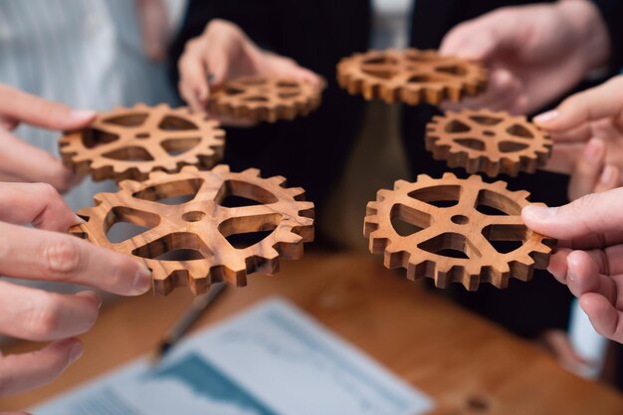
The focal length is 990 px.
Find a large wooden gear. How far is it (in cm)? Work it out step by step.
Position in the image: (203, 225)
Opposite edges: (74, 227), (312, 225)
Span in pixels = sqrt((312 - 74)^2 + (227 - 225)^2) = 238 px
True span: about 12.2 cm
Distance from the camera = focal length * true span / span in pixels = 990 * 12.2 / 238 = 50.7 cm
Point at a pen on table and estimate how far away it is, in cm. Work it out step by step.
Position in the image: (186, 320)
Opposite edges: (153, 360), (221, 283)
Span in pixels = sqrt((221 - 153)^2 + (360 - 283)^2) = 103 px
True span: about 7.4 cm
Distance from the camera = focal length * true span / span in pixels = 990 * 7.4 / 103 = 71.1 cm
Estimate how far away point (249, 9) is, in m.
0.783
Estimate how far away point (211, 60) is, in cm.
68.7
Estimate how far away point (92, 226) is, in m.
0.500
